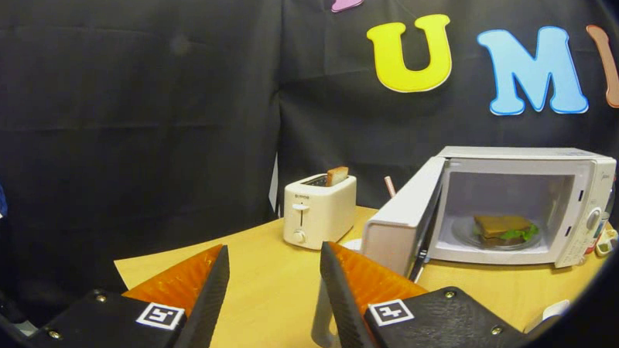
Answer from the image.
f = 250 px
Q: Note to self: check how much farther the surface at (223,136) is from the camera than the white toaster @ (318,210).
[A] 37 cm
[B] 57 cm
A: A
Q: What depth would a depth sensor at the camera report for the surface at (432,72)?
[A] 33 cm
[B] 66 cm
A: B
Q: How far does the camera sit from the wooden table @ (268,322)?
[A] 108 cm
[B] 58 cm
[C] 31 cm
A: C
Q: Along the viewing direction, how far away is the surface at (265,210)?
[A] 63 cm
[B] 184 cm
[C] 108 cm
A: C
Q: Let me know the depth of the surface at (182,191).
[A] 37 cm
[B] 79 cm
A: B
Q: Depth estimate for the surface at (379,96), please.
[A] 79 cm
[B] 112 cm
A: A
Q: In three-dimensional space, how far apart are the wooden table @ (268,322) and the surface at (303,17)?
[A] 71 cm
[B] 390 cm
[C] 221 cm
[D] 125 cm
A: D
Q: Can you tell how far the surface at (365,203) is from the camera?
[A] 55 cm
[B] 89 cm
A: B
